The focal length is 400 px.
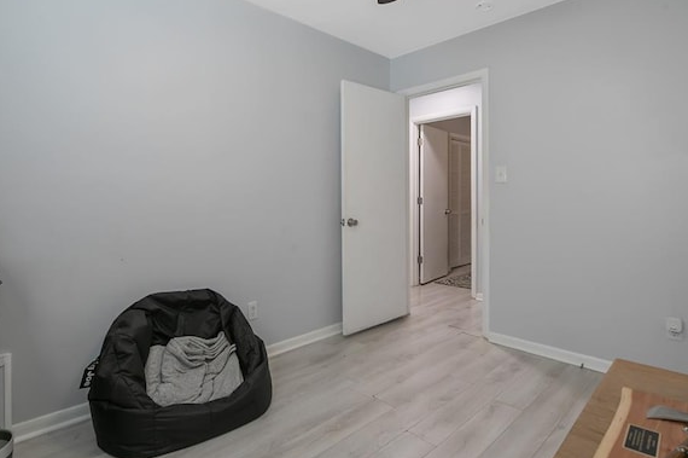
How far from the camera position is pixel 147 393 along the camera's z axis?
190cm

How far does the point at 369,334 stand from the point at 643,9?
9.27 feet

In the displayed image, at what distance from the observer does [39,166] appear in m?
1.90

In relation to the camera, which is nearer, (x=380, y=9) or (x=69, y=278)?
(x=69, y=278)

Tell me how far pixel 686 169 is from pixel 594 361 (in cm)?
128

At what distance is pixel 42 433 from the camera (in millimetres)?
1934

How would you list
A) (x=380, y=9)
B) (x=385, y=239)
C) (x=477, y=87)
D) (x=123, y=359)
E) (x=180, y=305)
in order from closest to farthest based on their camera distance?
(x=123, y=359), (x=180, y=305), (x=380, y=9), (x=385, y=239), (x=477, y=87)

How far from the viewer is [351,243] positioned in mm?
3235

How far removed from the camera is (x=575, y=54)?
262 cm

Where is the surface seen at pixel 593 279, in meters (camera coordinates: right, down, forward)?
(1.62, 0.33, 2.62)

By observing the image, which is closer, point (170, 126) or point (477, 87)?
point (170, 126)

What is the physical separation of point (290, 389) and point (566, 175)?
2.24 meters

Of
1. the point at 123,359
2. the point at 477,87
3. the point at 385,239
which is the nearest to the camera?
the point at 123,359

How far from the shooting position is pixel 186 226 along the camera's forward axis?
2409mm

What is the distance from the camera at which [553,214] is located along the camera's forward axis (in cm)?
276

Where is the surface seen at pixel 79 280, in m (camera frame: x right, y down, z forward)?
(-1.35, 0.26, 2.04)

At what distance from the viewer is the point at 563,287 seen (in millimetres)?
2751

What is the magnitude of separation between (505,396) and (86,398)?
7.41 feet

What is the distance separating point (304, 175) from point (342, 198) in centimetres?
35

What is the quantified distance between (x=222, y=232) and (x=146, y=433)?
47.6 inches

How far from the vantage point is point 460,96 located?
175 inches

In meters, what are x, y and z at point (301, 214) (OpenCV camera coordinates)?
(-0.33, -0.11, 3.03)
